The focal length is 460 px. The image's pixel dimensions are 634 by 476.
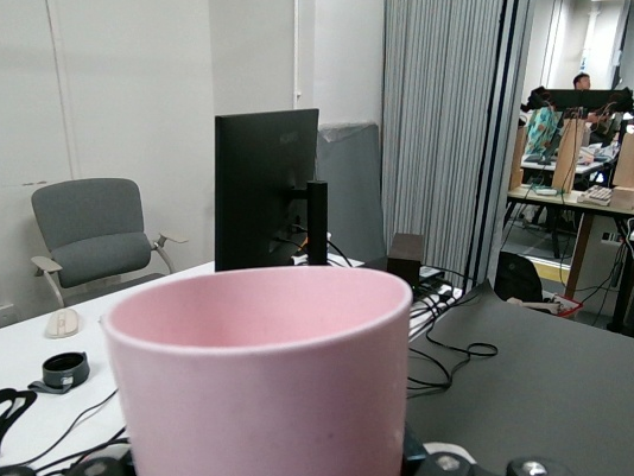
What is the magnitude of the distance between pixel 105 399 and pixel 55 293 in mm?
1226

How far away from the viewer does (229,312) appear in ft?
0.458

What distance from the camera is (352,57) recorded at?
2.341 meters

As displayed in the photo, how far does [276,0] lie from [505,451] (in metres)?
2.146

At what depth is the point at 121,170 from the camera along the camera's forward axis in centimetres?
227.7

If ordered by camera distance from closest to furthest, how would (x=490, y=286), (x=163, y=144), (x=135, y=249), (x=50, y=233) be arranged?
(x=490, y=286) → (x=50, y=233) → (x=135, y=249) → (x=163, y=144)

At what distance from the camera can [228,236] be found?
0.724m

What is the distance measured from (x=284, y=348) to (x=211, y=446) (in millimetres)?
25

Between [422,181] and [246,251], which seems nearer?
[246,251]

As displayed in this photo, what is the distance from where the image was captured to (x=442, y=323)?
104.5 cm

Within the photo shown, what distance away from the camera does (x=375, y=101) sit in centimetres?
257.4

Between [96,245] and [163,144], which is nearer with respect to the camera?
[96,245]

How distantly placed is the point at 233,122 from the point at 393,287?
1.995 feet

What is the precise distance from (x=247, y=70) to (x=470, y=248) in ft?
5.469

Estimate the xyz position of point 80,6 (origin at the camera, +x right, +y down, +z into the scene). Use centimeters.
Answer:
(-101.6, -99.2, 200.7)

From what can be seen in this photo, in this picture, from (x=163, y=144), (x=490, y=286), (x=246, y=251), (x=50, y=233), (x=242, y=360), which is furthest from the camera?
(x=163, y=144)

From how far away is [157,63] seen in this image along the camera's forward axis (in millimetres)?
2327

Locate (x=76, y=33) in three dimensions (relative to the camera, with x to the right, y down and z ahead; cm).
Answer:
(-103.6, -87.9, 201.2)

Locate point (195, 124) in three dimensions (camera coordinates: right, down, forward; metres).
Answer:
(-0.669, -0.625, 2.559)

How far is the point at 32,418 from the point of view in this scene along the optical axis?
717mm

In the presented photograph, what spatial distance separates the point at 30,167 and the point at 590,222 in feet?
9.446

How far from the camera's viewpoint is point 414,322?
1.036m

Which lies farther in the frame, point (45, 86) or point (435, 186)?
point (435, 186)
